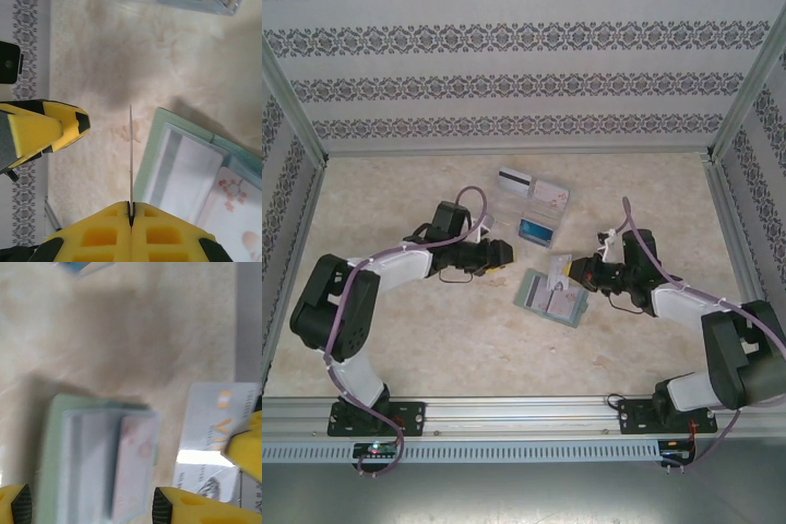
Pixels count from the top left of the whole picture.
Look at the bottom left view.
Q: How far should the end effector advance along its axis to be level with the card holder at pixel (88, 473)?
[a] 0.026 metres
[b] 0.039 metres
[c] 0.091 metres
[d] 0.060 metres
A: [c]
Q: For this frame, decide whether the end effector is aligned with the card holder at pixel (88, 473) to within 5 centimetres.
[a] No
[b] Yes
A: [a]
